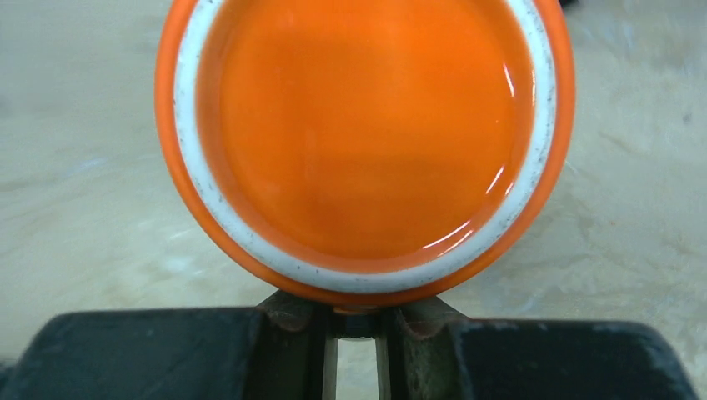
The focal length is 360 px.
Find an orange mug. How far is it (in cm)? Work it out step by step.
Position in the image: (364, 117)
Opposite edges: (164, 154), (565, 154)
Size in the image = 565 - 164 = 401 px
Real size ≈ 7.8 cm
Depth = focal length * real size / size in the image = 360 * 7.8 / 401 = 7.0 cm
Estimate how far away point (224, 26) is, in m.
0.067
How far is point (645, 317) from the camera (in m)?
0.205
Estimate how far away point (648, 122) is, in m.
0.185
